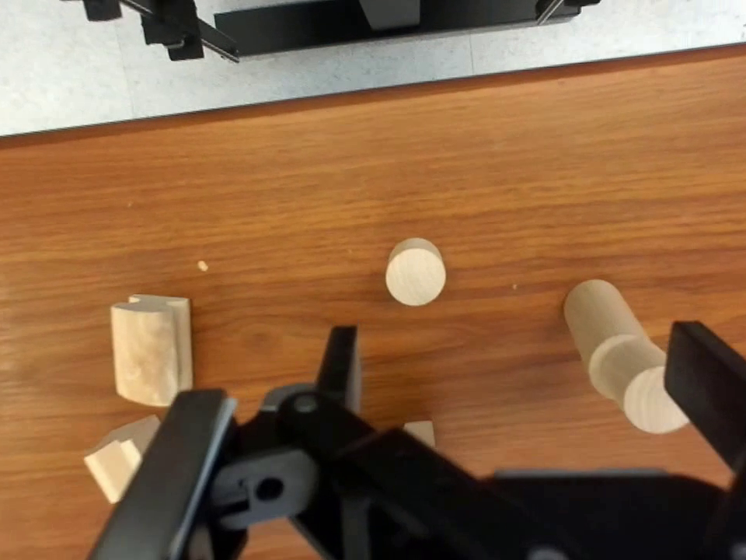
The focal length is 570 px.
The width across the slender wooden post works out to 3 cm.
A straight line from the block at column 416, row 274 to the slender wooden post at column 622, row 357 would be 10 cm long.
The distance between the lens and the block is 27 cm.
